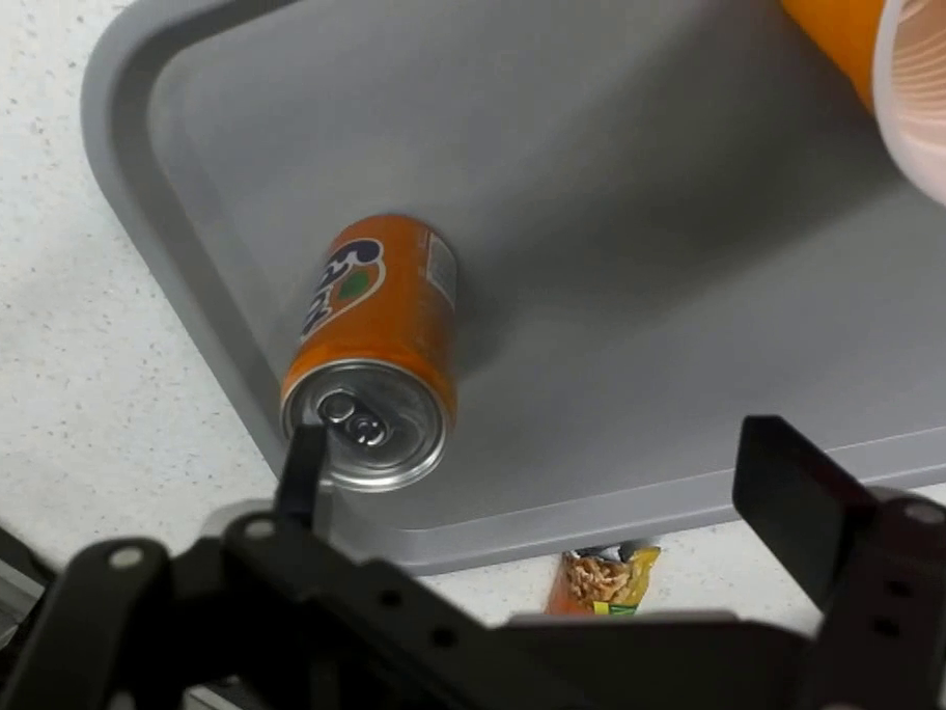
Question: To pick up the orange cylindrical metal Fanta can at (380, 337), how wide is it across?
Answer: About 5.3 centimeters

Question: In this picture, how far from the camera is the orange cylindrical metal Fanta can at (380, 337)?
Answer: About 22.8 centimeters

